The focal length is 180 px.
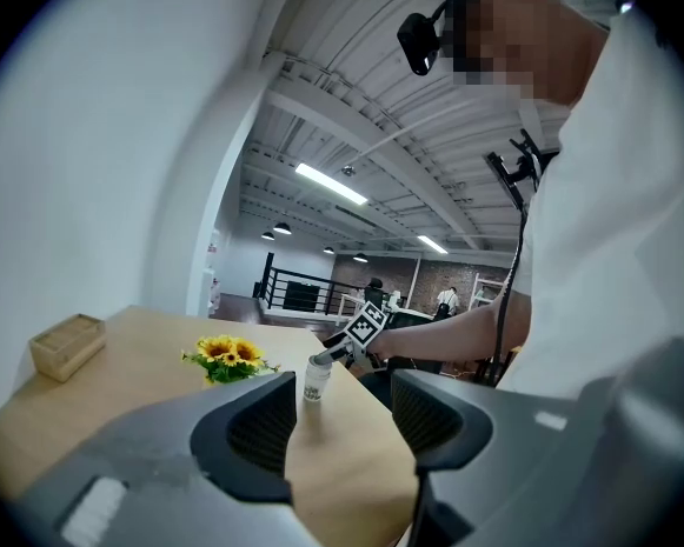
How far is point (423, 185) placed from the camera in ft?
7.562

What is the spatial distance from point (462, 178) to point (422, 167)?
63.2 cm

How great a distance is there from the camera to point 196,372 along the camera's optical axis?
1.303 feet

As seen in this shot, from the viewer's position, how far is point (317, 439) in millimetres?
319

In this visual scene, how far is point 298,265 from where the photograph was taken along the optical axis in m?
5.112

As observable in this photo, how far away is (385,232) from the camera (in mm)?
5060

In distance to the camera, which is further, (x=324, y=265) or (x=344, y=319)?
(x=324, y=265)

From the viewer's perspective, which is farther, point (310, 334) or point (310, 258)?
point (310, 258)

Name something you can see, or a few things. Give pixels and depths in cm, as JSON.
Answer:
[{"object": "cup", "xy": [316, 380], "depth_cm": 44.2}]

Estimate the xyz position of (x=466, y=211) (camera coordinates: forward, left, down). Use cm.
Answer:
(298.4, -242.4, -122.4)

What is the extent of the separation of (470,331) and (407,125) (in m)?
2.338

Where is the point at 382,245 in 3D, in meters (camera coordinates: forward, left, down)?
(5.466, -1.251, -0.886)

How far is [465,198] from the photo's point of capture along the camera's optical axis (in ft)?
8.576

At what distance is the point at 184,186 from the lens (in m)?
0.845

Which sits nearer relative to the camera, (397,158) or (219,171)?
(219,171)

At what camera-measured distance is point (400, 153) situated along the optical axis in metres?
2.010

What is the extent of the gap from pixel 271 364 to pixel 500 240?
505.0 cm

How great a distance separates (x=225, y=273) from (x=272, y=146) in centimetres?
379.4
